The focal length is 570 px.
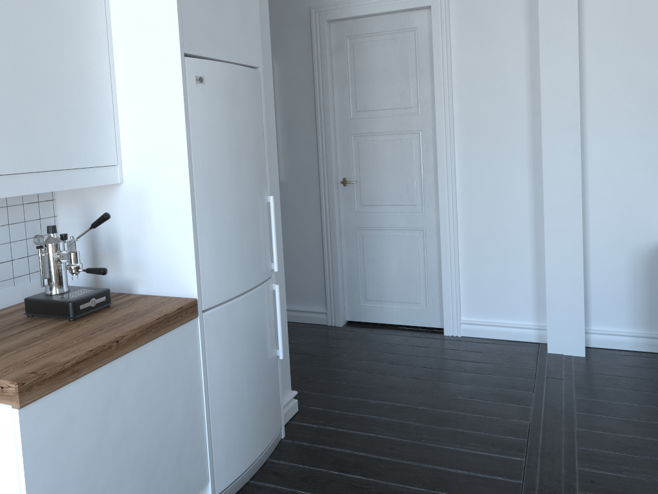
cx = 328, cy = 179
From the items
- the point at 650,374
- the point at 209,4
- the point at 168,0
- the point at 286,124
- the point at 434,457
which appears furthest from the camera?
the point at 286,124

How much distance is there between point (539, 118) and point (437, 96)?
69 centimetres

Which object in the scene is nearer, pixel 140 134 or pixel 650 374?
pixel 140 134

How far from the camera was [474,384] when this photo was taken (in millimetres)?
3277

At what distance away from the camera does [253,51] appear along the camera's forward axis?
8.57ft

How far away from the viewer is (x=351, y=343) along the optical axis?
4.05 metres

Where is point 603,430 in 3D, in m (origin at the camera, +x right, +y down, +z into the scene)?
(1.32, 1.20, 2.72)

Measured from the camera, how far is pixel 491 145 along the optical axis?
3891 mm

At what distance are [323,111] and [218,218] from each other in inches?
85.7

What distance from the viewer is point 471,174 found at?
396cm

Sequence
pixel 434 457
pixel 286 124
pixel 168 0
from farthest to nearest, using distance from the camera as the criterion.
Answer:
1. pixel 286 124
2. pixel 434 457
3. pixel 168 0

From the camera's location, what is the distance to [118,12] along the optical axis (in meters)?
2.21

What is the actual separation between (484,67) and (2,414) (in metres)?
3.35

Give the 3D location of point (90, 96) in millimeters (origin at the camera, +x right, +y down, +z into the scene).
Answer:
(-893, -312, 2123)

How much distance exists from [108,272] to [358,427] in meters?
1.47

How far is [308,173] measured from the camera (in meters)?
4.44

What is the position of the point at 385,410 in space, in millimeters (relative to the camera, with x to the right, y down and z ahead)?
(301, 1235, 3025)

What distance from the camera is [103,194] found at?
2.31 m

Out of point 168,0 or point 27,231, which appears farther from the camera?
point 27,231

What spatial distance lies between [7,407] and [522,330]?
3296 mm

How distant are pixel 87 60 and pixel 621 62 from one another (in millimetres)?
3099

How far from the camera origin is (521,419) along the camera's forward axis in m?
2.86

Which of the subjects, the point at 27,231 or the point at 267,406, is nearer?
the point at 27,231
